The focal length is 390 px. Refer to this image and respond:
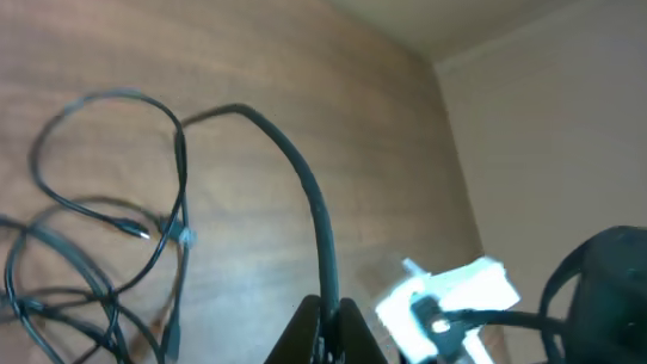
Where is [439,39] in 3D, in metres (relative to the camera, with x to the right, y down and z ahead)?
(0.251, -0.307, 0.824)

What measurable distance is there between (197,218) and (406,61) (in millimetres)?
628

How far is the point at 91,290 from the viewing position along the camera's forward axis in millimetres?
262

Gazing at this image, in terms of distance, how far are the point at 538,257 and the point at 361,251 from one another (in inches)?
19.72

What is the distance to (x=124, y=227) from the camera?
0.289 meters

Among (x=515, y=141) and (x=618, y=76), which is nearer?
(x=618, y=76)

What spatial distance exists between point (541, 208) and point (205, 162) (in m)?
0.719

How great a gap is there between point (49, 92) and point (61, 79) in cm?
1.4

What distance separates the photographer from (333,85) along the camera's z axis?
22.29 inches

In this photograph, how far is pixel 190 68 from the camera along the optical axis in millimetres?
374

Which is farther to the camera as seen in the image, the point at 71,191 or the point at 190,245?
the point at 190,245

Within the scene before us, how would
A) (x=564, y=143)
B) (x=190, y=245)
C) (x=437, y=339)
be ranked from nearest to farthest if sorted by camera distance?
(x=437, y=339) < (x=190, y=245) < (x=564, y=143)

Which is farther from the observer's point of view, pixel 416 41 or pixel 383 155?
pixel 416 41

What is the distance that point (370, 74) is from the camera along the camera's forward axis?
26.35 inches

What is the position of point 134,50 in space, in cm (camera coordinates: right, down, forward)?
(-16.2, -11.3, 33.3)

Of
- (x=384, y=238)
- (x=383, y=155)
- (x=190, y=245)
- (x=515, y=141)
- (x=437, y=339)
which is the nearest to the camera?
(x=437, y=339)

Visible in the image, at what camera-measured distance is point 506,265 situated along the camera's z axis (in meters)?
0.841

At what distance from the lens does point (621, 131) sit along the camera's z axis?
712 mm

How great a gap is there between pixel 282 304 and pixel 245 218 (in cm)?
9.3

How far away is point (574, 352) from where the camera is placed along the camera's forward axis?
173 millimetres

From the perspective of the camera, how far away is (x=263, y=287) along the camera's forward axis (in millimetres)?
373

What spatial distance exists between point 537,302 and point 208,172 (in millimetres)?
758

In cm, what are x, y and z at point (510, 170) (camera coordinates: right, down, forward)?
(40.9, -2.6, 83.4)
